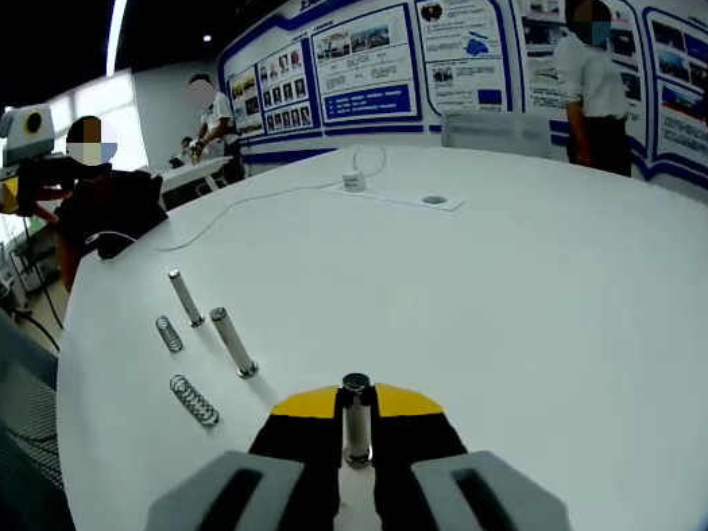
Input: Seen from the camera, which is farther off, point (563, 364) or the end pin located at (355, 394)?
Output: Point (563, 364).
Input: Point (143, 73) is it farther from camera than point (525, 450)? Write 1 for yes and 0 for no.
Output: 1
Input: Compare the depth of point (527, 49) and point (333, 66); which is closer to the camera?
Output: Point (527, 49).
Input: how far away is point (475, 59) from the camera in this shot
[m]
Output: 1.5 m.
